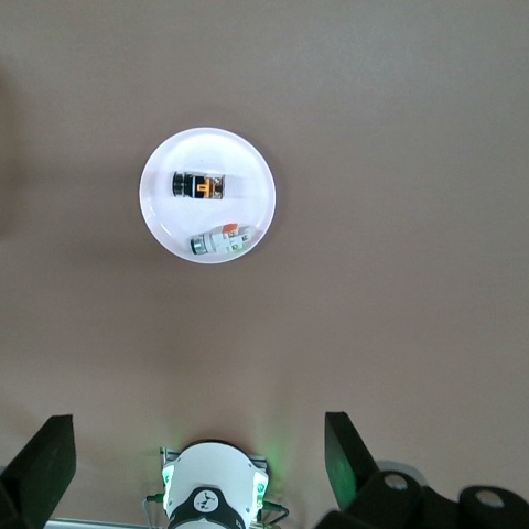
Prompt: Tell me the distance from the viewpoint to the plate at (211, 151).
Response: About 57 centimetres from the camera.

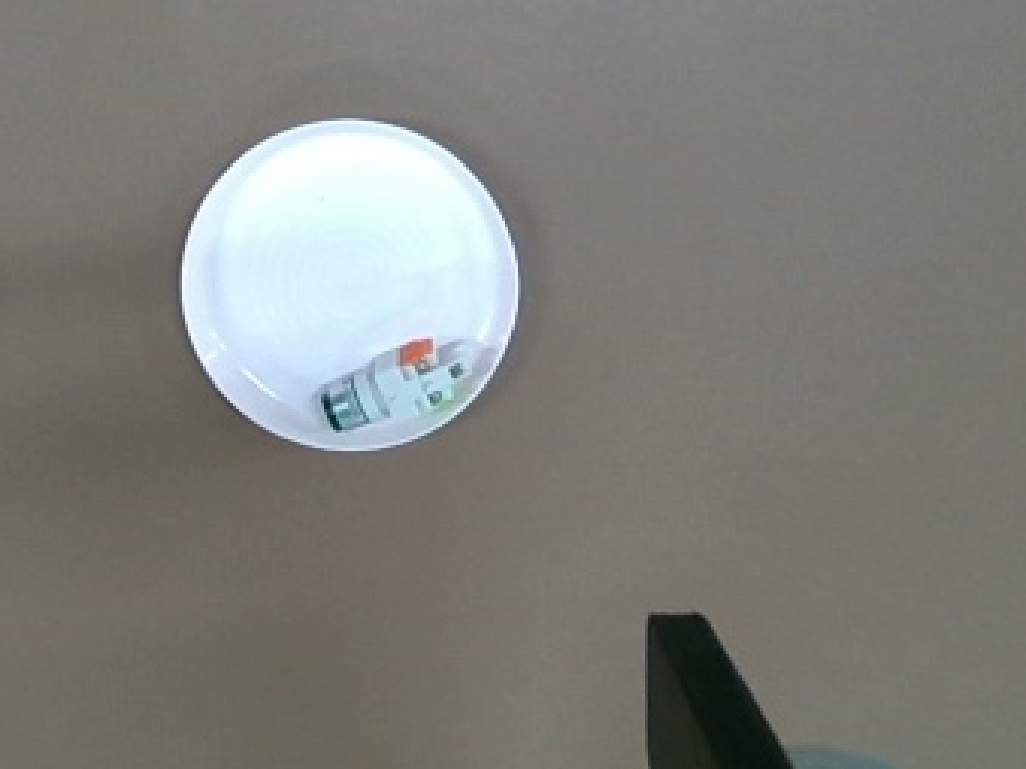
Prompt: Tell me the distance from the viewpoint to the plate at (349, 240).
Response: About 65 centimetres from the camera.

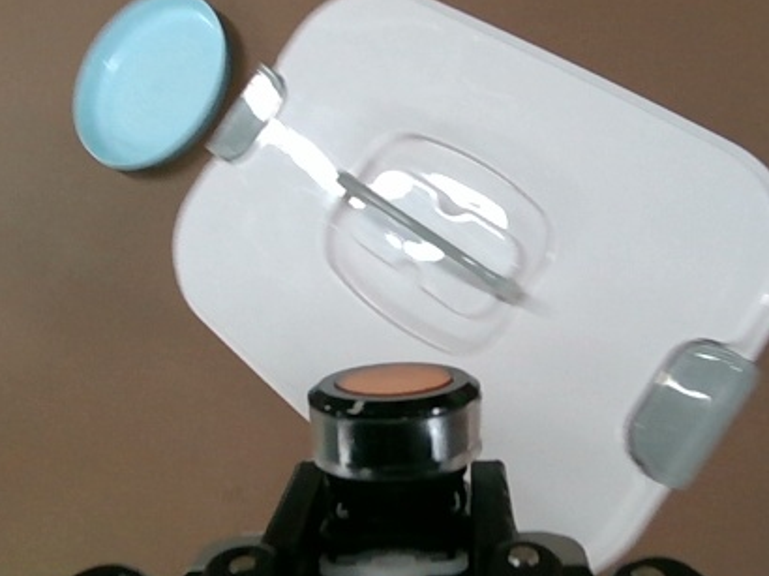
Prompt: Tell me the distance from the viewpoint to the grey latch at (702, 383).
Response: About 32 centimetres from the camera.

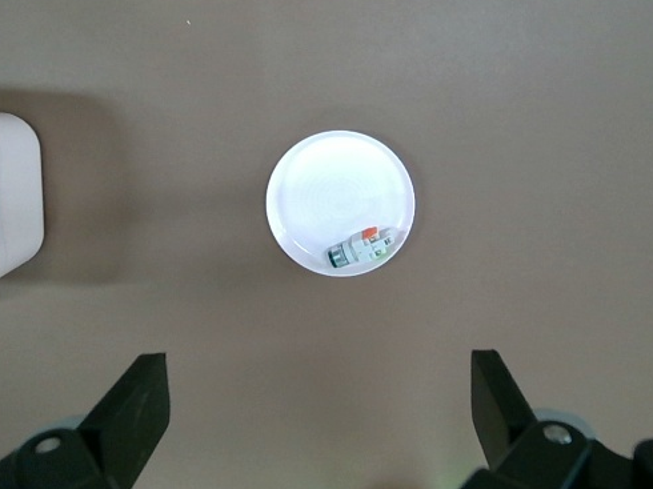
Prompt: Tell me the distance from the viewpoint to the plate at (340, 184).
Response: About 65 centimetres from the camera.

